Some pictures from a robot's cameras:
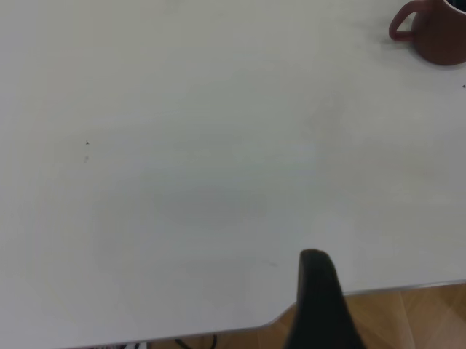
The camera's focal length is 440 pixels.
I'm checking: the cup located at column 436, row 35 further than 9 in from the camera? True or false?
True.

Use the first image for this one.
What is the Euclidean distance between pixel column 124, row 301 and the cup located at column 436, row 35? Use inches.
18.4 in.

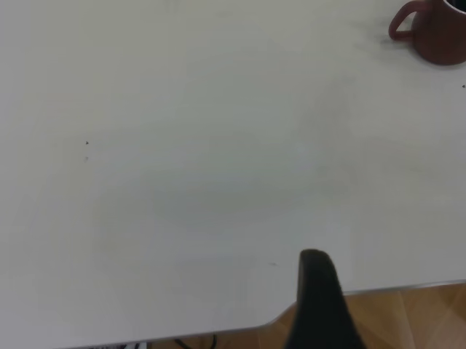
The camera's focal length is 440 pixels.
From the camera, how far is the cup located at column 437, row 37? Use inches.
21.2 in.

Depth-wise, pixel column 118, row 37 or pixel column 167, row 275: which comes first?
Pixel column 167, row 275.

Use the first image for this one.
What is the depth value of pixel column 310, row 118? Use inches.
21.9 in.

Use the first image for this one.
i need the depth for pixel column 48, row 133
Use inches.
21.7 in.

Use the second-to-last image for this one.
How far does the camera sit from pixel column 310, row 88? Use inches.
22.7 in.

